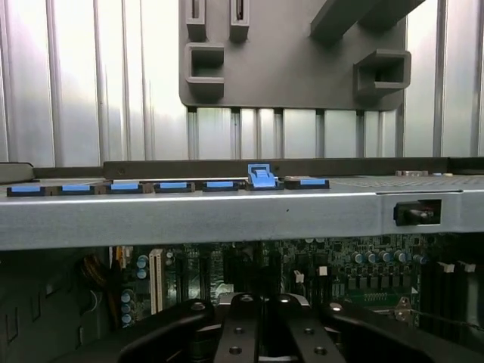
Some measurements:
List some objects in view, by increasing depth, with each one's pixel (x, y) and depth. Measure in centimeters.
1. blue plastic clip: [15, 189]; 12.1 cm
2. blue plastic clip: [76, 187]; 12.4 cm
3. blue plastic clip: [113, 187]; 12.6 cm
4. blue plastic clip: [162, 185]; 12.9 cm
5. blue plastic clip: [215, 184]; 13.0 cm
6. blue plastic clip: [308, 181]; 13.3 cm
7. blue plastic clip: [260, 176]; 14.4 cm
8. green circuit board: [375, 273]; 27.5 cm

